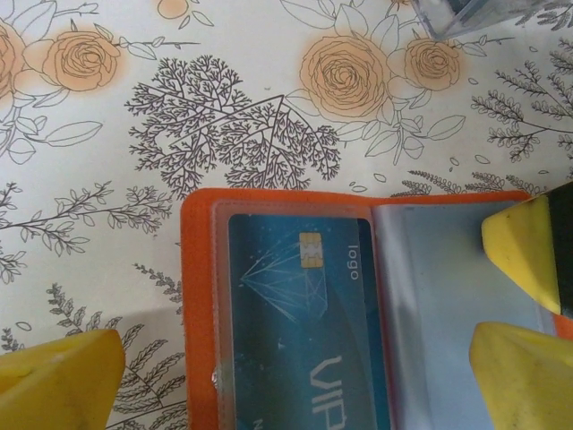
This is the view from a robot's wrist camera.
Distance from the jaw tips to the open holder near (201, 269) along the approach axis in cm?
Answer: 2.0 cm.
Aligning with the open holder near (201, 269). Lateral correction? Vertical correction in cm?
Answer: 2.9 cm to the left / 1.0 cm up.
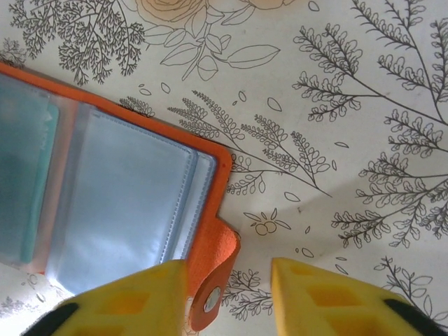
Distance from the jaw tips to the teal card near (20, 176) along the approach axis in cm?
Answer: 5.2 cm.
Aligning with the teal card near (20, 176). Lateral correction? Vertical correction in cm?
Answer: 10.3 cm to the left / 1.1 cm up.
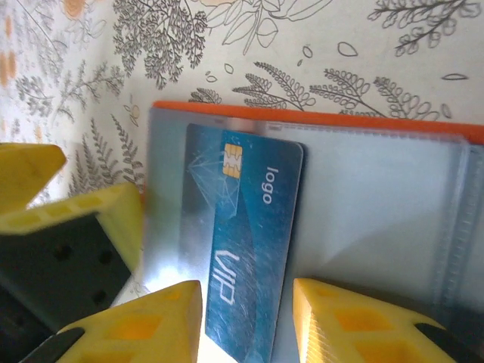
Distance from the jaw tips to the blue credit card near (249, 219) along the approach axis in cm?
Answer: 2.1 cm.
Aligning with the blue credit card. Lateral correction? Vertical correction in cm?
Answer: 0.1 cm to the right / 1.5 cm up.
